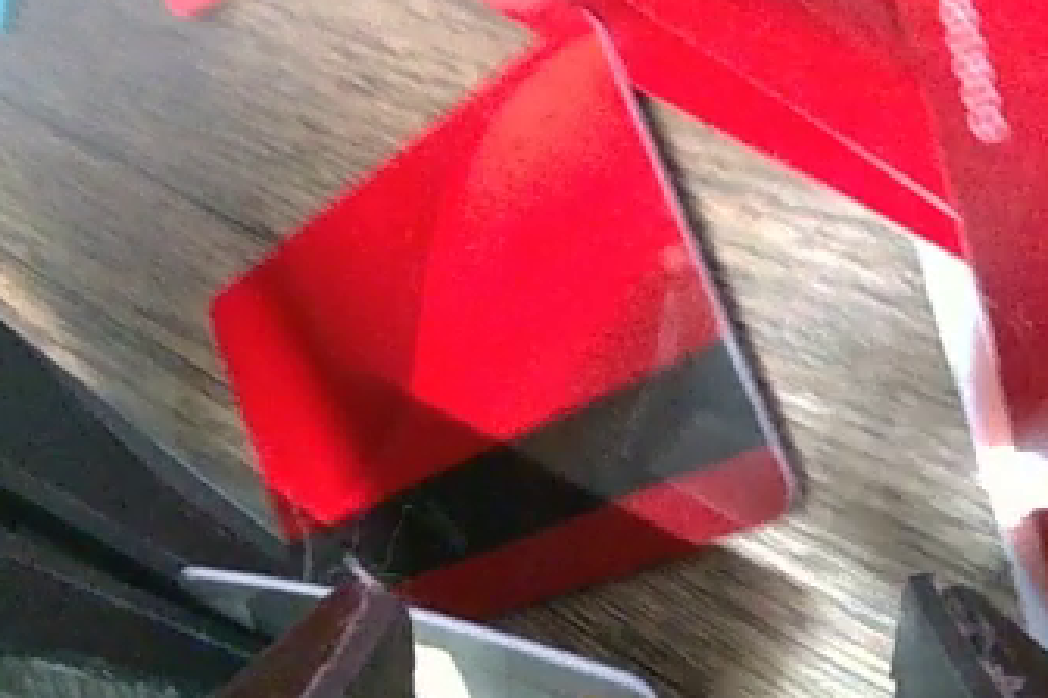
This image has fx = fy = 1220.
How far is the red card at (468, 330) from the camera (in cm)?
13.9
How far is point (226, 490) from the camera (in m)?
0.18
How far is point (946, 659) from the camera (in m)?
0.08
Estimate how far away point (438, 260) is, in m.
0.14
